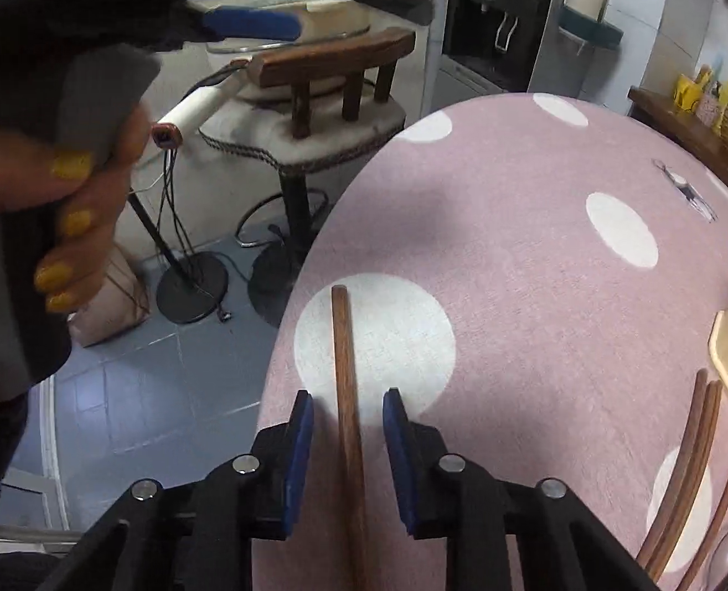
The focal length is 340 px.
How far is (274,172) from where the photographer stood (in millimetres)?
941

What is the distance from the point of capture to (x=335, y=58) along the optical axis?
0.320 m

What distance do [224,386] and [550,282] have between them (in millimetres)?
836

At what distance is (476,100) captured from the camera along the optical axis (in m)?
0.281

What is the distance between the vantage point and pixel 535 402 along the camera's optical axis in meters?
0.129

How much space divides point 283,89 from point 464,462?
0.529m

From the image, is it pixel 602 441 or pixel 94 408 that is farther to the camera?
pixel 94 408

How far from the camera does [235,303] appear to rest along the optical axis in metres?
0.946

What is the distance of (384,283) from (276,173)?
0.900m

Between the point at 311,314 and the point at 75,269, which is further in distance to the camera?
the point at 311,314

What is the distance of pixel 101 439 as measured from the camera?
2.278ft

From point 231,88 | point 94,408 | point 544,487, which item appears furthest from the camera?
point 94,408

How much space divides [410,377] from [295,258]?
0.807 m

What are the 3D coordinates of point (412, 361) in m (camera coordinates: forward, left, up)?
(0.139, -0.020, -0.027)

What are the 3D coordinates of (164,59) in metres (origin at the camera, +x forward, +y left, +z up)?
(0.548, 0.450, 0.561)

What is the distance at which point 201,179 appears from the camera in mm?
851

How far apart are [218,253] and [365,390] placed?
1043 mm

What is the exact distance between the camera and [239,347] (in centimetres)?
87.6

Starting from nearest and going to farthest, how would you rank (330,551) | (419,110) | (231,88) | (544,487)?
(544,487), (330,551), (231,88), (419,110)

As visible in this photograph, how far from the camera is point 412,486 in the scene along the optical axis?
0.071 metres

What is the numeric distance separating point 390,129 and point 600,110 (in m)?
0.313

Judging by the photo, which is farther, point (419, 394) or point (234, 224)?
point (234, 224)

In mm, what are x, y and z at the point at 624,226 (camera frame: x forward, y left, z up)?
(194, -193, 54)
